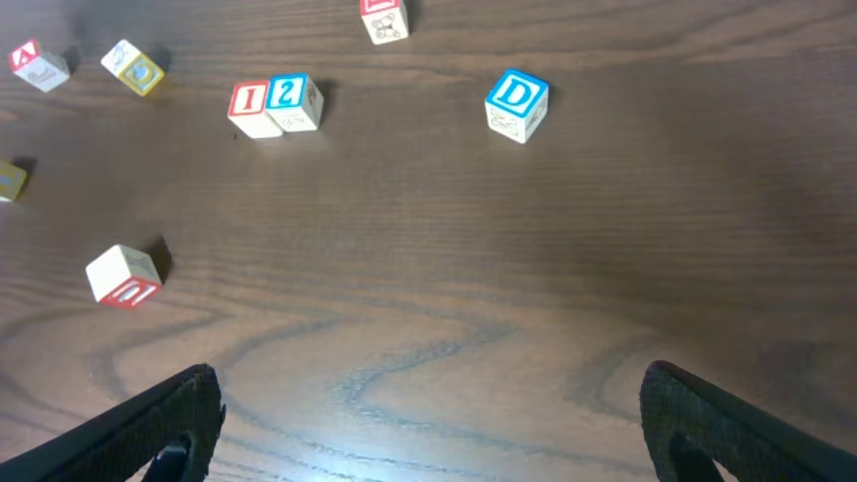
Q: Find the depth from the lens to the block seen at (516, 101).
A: 27.1 centimeters
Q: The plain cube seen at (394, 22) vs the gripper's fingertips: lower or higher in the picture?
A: Higher
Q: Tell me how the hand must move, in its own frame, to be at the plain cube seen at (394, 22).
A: Left 2.5 centimeters, then up 8.5 centimeters, then forward 29.8 centimeters
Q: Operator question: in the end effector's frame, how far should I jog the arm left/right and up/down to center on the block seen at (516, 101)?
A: Right 5.6 centimeters, then up 3.7 centimeters
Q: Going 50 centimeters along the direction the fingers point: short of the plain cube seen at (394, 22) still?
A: No
